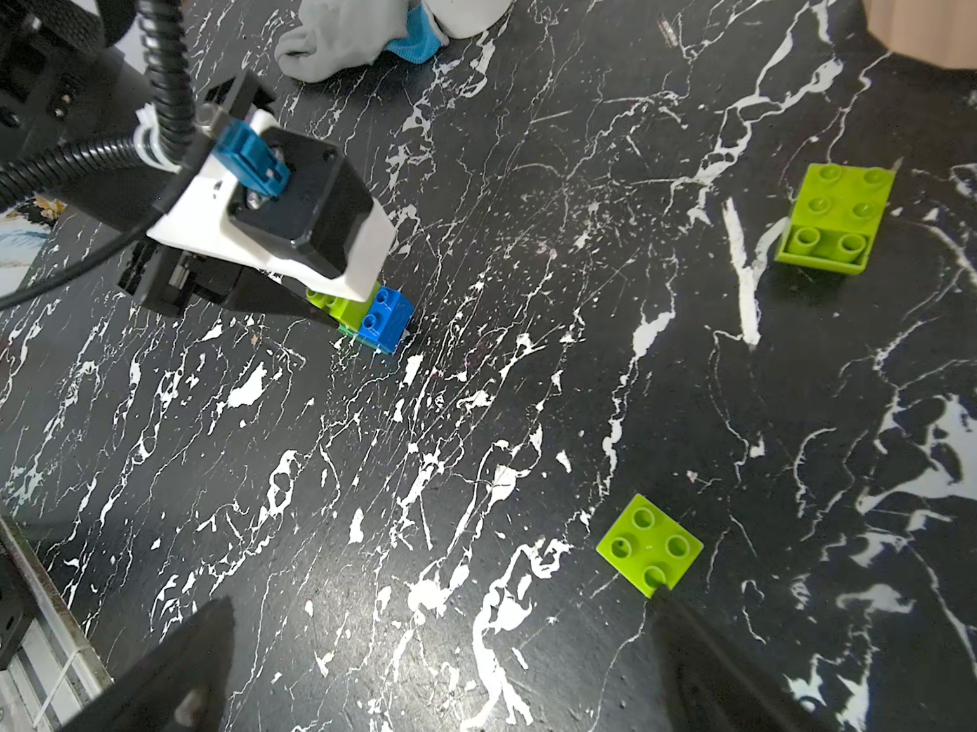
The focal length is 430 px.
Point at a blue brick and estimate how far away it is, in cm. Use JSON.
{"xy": [383, 323], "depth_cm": 25.9}
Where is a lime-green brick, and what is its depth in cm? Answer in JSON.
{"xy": [646, 545], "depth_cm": 18.8}
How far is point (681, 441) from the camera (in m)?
0.212
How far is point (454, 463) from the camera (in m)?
0.256
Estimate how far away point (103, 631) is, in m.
0.332
